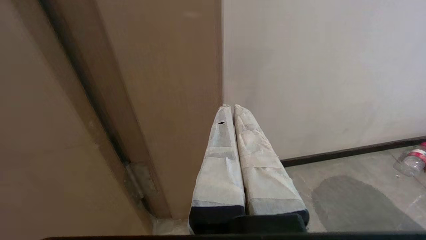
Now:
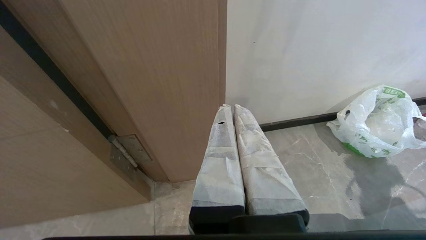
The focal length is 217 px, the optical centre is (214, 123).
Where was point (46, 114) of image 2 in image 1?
[86, 129]
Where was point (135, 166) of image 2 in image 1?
[142, 198]
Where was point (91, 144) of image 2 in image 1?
[111, 164]
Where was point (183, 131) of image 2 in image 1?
[188, 158]
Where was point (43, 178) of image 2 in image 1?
[62, 199]
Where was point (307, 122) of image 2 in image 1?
[302, 162]
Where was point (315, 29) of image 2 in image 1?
[294, 77]
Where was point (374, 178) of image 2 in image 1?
[372, 214]
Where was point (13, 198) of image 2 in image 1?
[27, 223]
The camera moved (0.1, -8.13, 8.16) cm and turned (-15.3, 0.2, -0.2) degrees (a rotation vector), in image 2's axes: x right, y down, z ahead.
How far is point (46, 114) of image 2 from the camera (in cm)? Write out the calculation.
Match in image 1: (86, 129)
Lens distortion: small
Without the rotation = (86, 129) rotated by (15.3, -0.2, 0.2) degrees = (81, 70)
Parallax in y = 70 − 114 = -44 px
Pixels from centre = 70 − 123 = -53 px
Depth = (focal length × move down − pixels from centre × move ahead) / parallax = (217 × (-8.13) − (-53) × 8.16) / (-44) = (-1764.21 − (-432.48)) / (-44) = -1331.73 / (-44) = 30.3 cm
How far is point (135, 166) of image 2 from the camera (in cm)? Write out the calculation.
Match in image 1: (142, 198)
Lens distortion: small
Without the rotation = (142, 198) rotated by (15.3, -0.2, 0.2) degrees = (145, 137)
Parallax in y = 137 − 166 = -29 px
Pixels from centre = 137 − 123 = 14 px
Depth = (focal length × move down − pixels from centre × move ahead) / parallax = (217 × (-8.13) − 14 × 8.16) / (-29) = (-1764.21 − 114.24) / (-29) = -1878.45 / (-29) = 64.8 cm
